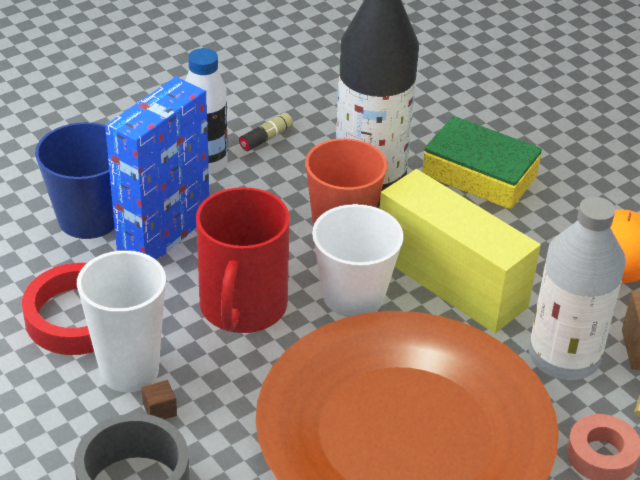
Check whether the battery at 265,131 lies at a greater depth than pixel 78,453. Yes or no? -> yes
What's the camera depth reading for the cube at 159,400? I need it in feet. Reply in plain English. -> 3.8 ft, roughly.
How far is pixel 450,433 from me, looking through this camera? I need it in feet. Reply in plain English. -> Depth: 3.8 ft.
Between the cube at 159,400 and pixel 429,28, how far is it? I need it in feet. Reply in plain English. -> roughly 2.3 ft
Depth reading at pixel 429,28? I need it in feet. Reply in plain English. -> 5.5 ft, roughly.
